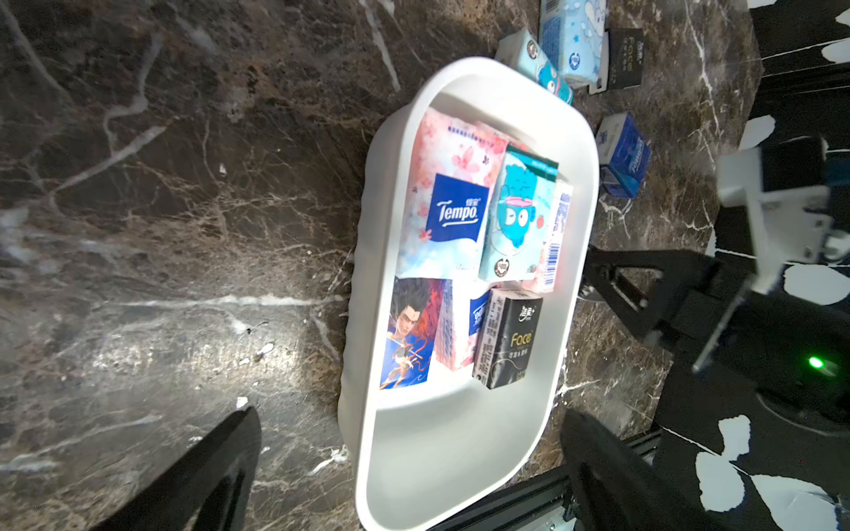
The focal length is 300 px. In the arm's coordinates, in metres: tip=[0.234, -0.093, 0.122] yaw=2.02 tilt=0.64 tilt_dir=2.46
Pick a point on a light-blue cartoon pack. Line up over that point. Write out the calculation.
Light-blue cartoon pack: at (520, 205)
Where the gripper would land: (365, 366)
Gap right in the image ~ 0.098 m
Gap up in the image ~ 0.060 m
Image right, in the arm's axes = (cos(yaw), sin(yaw)) = (cos(2.02), sin(2.02)) = (-0.434, 0.901)
Image up, in the arm's axes = (-sin(yaw), cos(yaw)) = (-0.901, -0.434)
Move = gap right * image right + gap up * image up = 0.098 * (-0.434, 0.901) + 0.060 * (-0.901, -0.434) = (-0.097, 0.062) m
Goal = tip + move = (0.234, -0.093) + (-0.097, 0.062) = (0.137, -0.031) m
Distance to move = sqrt((-0.097)**2 + 0.062**2) = 0.115 m
Lined up to begin with (within 0.02 m)? 0.115 >= 0.02, so no
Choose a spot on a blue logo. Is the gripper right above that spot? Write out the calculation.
Blue logo: at (458, 200)
Where the gripper would land: (365, 366)
Gap right in the image ~ 0.052 m
Gap up in the image ~ 0.065 m
Image right, in the arm's axes = (cos(yaw), sin(yaw)) = (cos(2.02), sin(2.02)) = (-0.434, 0.901)
Image up, in the arm's axes = (-sin(yaw), cos(yaw)) = (-0.901, -0.434)
Move = gap right * image right + gap up * image up = 0.052 * (-0.434, 0.901) + 0.065 * (-0.901, -0.434) = (-0.081, 0.019) m
Goal = tip + move = (0.234, -0.093) + (-0.081, 0.019) = (0.153, -0.074) m
Distance to move = sqrt((-0.081)**2 + 0.019**2) = 0.083 m
Lined up (within 0.02 m)? 0.083 >= 0.02, so no
